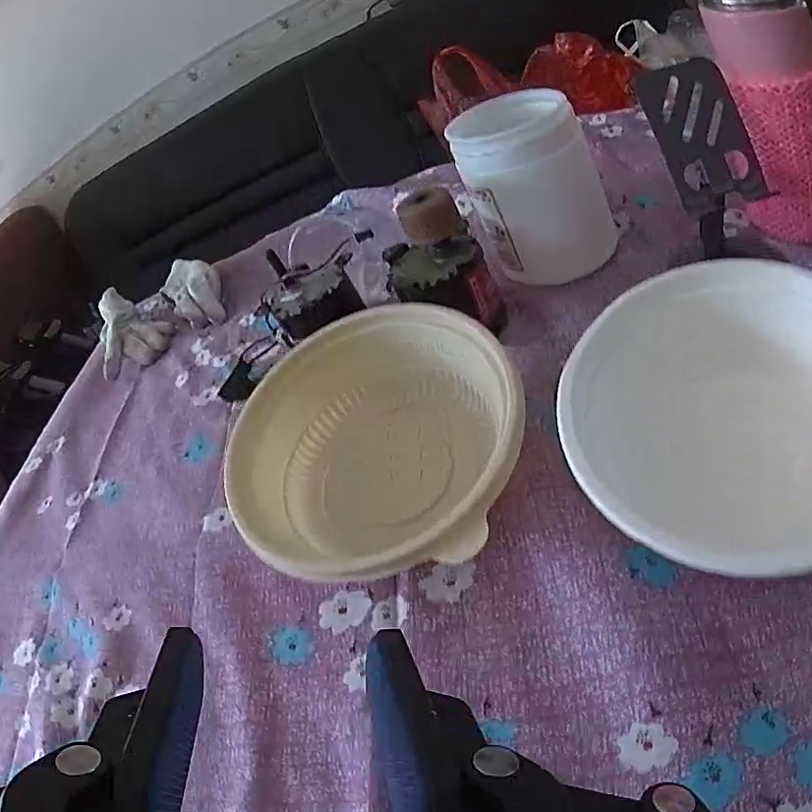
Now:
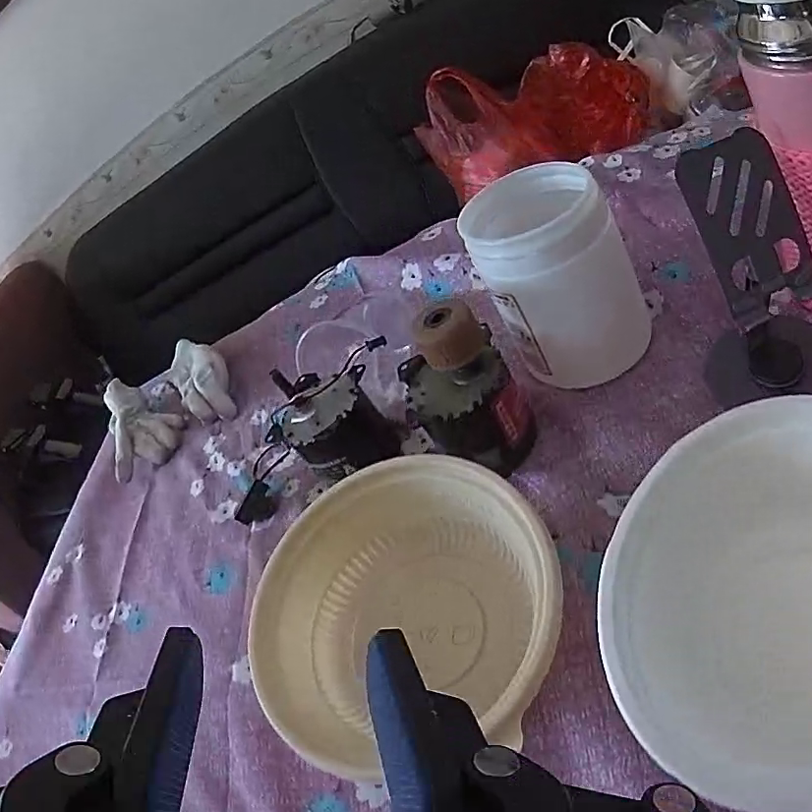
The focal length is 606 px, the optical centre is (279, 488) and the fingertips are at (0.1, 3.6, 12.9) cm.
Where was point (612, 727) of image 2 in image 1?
[575, 540]
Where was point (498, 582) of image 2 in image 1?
[465, 424]
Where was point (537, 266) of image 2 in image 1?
[512, 162]
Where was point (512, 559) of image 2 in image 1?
[476, 398]
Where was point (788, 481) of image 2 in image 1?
[737, 330]
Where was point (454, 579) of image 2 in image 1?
[424, 428]
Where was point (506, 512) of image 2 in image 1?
[472, 347]
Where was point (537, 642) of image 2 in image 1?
[498, 450]
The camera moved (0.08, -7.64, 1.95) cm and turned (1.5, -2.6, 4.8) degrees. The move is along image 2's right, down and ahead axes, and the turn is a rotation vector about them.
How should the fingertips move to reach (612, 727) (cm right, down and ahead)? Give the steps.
Match in image 1: (575, 540)
Lens distortion: too large to triangulate
Estimated depth ≈ 19.9 cm
Right of the camera ≈ 13.2 cm
Down from the camera ≈ 9.5 cm
From the fingertips = (right, down, depth) - fingertips = (13.2, 9.5, 19.9) - (0.1, 3.6, 12.9) = (13.1, 5.9, 7.0) cm
Is that point where the fingertips would close? no
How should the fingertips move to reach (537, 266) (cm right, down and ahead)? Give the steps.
Match in image 1: (512, 162)
Lens distortion: too large to triangulate
Estimated depth ≈ 26.3 cm
Right of the camera ≈ 12.6 cm
Down from the camera ≈ -10.8 cm
From the fingertips = (right, down, depth) - fingertips = (12.6, -10.8, 26.3) - (0.1, 3.6, 12.9) = (12.5, -14.4, 13.4) cm
Is that point where the fingertips would close? no
